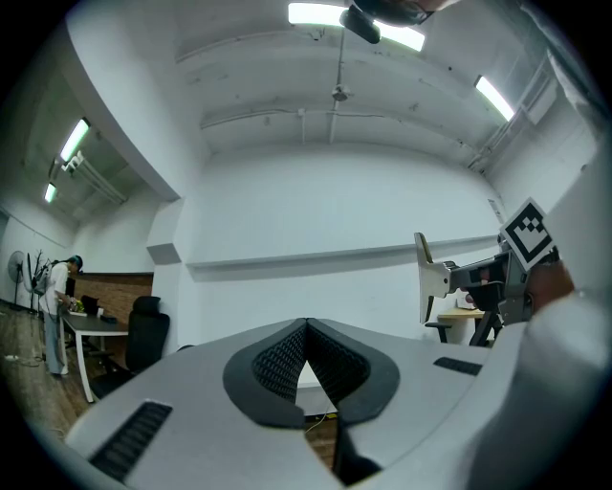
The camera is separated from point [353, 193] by 55.9 inches.
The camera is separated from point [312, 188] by 56.9 inches.
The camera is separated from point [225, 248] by 47.2 inches.
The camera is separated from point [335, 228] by 49.8 inches.
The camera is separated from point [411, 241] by 47.9 inches.
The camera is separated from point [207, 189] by 58.3 inches.
